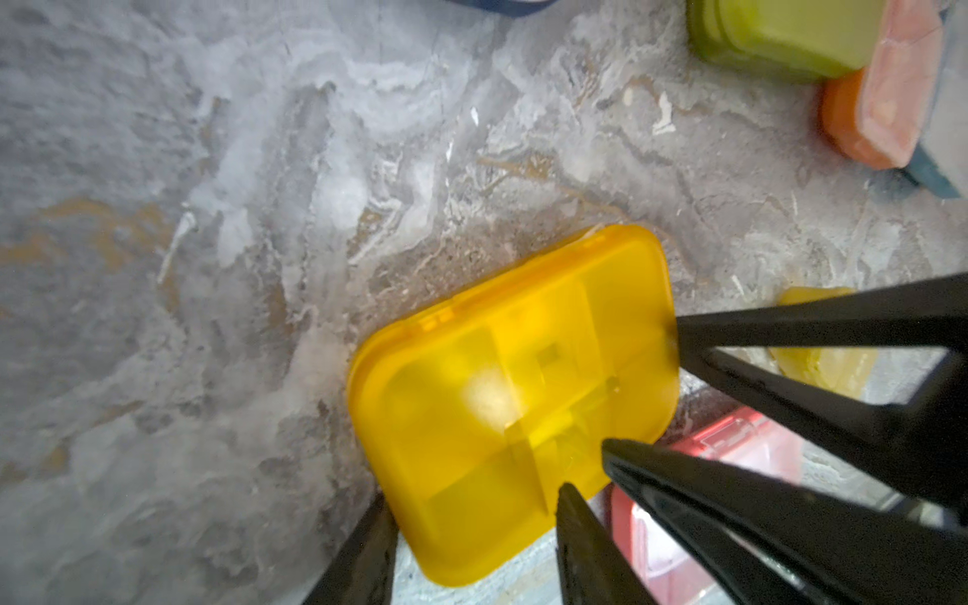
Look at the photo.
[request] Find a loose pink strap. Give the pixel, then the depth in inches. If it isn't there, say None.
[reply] None
[request] How much should the end effector move right or left, up or down, and forward or back to get to the translucent yellow rectangular plastic pillbox near (497, 399)? If it isn't there, say None.
[reply] 0.2in to the right / 1.3in up / 0.1in forward.
